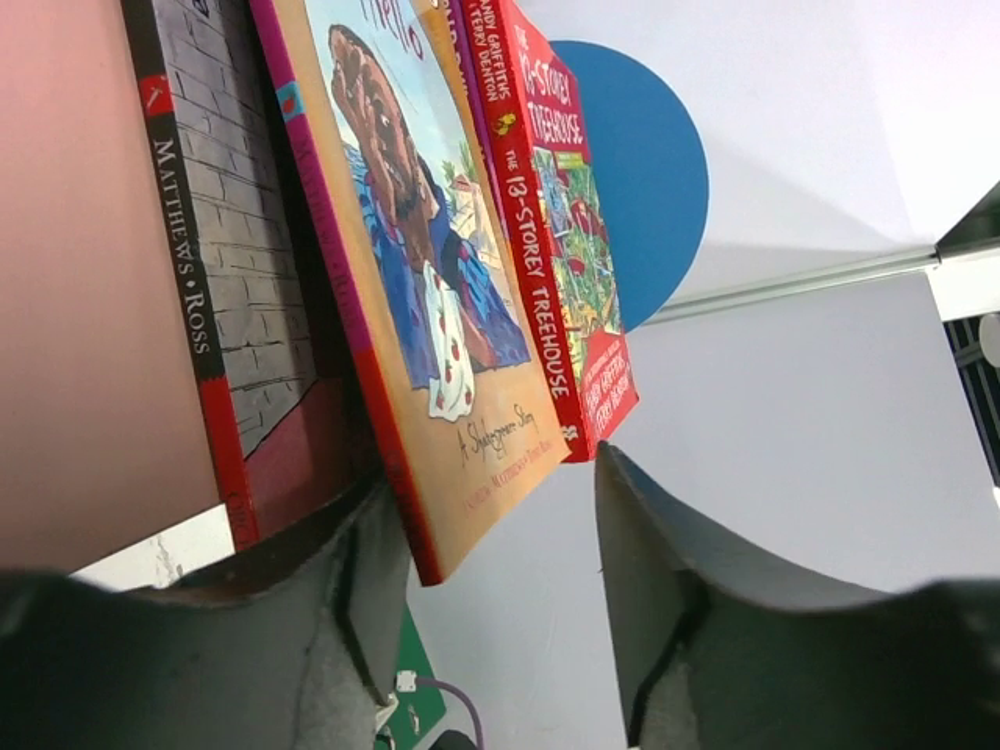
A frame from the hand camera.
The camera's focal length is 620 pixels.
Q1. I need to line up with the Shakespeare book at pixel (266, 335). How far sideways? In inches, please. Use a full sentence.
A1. Taken left-right from the claw, the Shakespeare book at pixel (266, 335) is located 1.8 inches to the left.

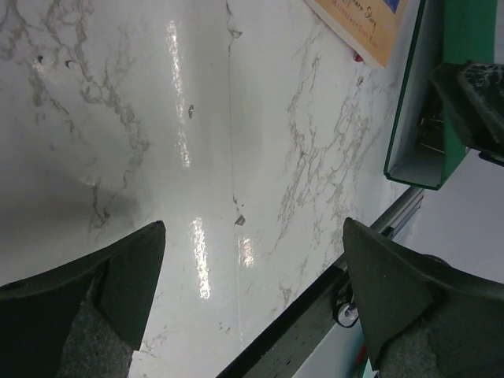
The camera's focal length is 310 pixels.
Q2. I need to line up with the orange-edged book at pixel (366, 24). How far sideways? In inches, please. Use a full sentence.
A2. Taken left-right from the claw, the orange-edged book at pixel (366, 24) is located 3.2 inches to the right.

